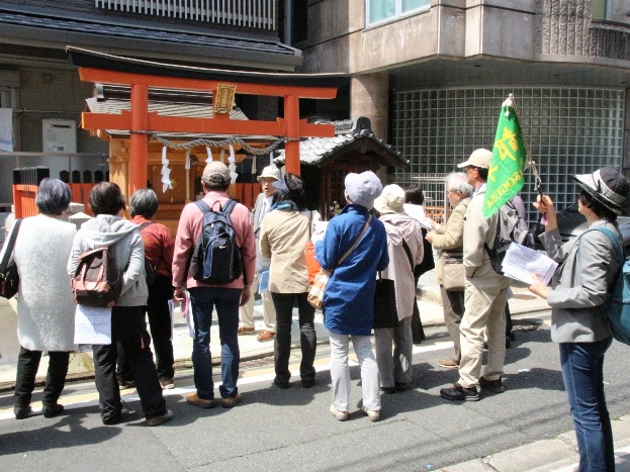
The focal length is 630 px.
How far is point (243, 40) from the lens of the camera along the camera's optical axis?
42.0 ft

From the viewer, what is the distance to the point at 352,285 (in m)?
4.54

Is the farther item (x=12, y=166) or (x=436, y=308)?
(x=12, y=166)

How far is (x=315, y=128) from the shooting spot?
29.5ft

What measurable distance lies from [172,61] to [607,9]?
8501 millimetres

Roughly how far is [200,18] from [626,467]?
1129 centimetres

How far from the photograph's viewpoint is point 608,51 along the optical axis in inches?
480

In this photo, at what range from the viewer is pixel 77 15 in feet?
37.3

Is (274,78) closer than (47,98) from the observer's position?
Yes

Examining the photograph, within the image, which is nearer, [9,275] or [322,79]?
[9,275]

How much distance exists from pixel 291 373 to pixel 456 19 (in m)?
8.21

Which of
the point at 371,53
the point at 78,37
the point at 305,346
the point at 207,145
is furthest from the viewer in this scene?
the point at 371,53

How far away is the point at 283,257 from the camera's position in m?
5.42

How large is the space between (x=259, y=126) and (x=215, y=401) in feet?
14.7

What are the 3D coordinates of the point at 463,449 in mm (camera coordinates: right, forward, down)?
(1001, 4248, 1437)

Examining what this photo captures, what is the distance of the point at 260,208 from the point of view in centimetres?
762

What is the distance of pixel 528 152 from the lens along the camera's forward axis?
4080 mm

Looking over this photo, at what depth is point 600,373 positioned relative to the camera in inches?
137

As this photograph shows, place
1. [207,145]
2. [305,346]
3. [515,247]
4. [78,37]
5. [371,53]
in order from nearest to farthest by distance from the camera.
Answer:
[515,247] < [305,346] < [207,145] < [78,37] < [371,53]

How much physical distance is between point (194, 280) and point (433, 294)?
5238 mm

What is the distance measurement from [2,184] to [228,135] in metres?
4.94

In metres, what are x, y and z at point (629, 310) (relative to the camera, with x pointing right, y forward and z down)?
(1.64, 3.29, 0.39)

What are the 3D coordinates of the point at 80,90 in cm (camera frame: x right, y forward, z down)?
(-464, 1256, -288)
